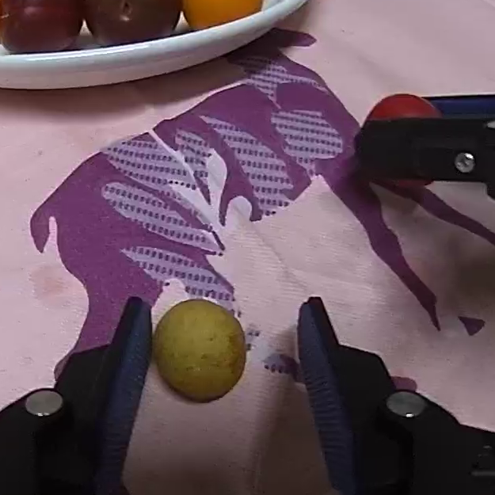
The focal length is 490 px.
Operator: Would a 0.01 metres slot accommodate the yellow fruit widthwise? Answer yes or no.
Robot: no
